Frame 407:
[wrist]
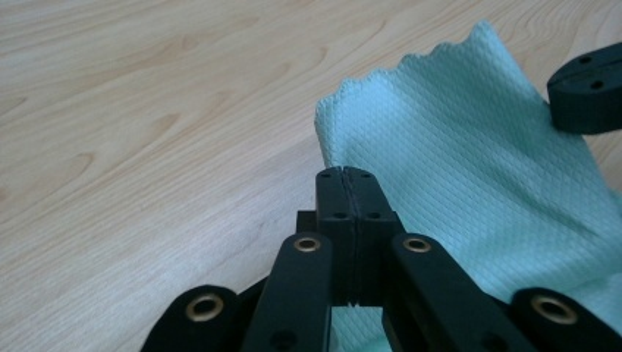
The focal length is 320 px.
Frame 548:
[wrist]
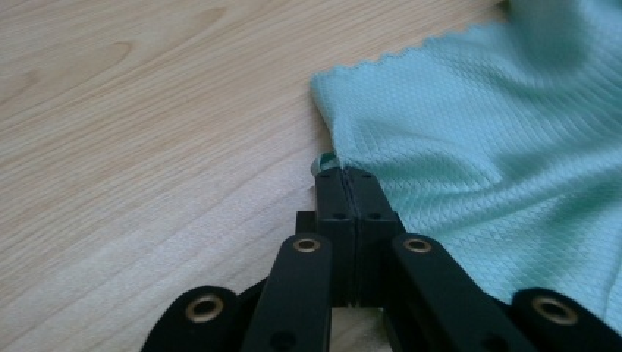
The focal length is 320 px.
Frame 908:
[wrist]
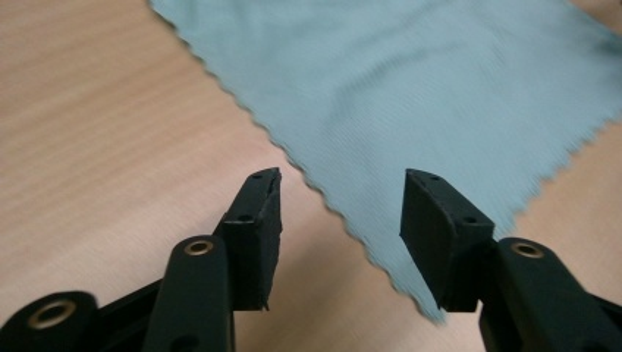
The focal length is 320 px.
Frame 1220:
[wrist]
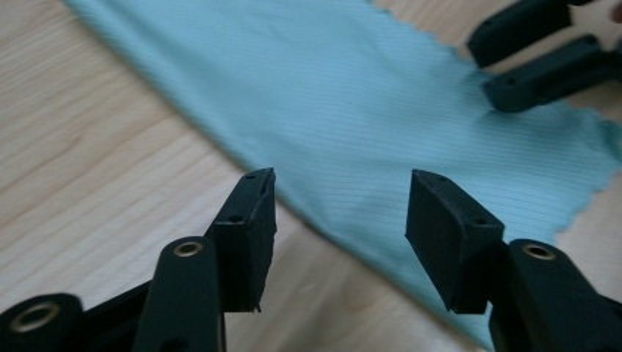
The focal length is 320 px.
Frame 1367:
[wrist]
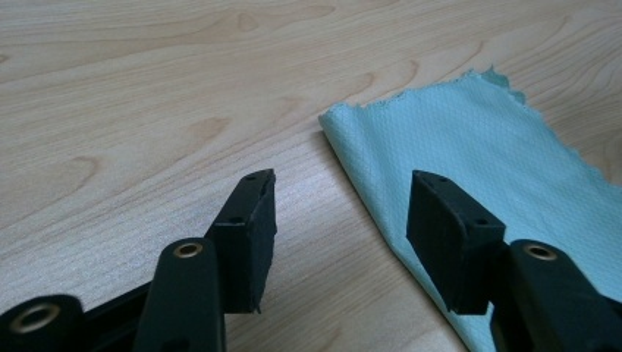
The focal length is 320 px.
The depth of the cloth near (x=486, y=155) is sixteen centimetres.
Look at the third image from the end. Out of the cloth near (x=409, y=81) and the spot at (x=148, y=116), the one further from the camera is the cloth near (x=409, y=81).
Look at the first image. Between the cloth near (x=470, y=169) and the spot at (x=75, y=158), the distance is twenty centimetres.
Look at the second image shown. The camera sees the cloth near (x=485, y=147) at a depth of twelve centimetres.
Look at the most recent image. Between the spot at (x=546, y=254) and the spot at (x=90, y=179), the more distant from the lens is the spot at (x=90, y=179).
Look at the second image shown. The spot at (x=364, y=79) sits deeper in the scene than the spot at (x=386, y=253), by seven centimetres.
